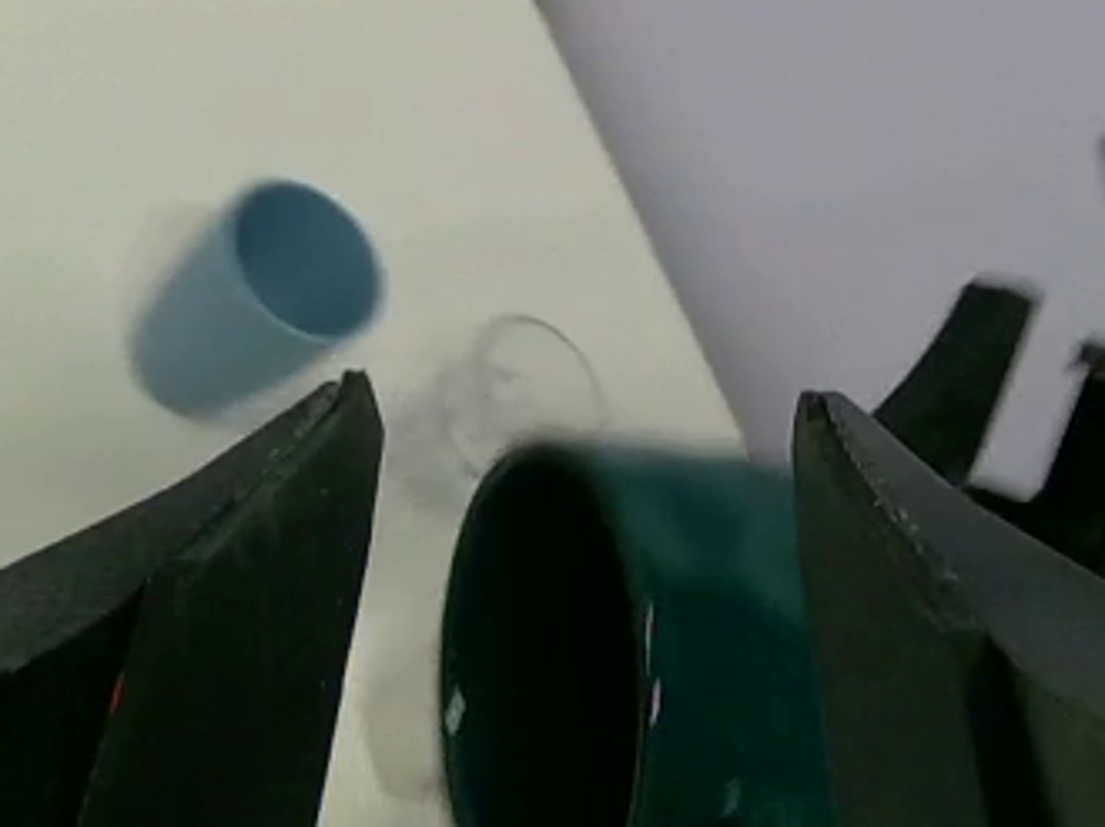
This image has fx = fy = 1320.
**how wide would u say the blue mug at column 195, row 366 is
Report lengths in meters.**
0.071

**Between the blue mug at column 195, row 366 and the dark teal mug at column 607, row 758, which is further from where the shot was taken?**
blue mug

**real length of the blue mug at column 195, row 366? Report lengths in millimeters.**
117

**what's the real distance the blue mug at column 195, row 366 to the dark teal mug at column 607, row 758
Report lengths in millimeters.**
367

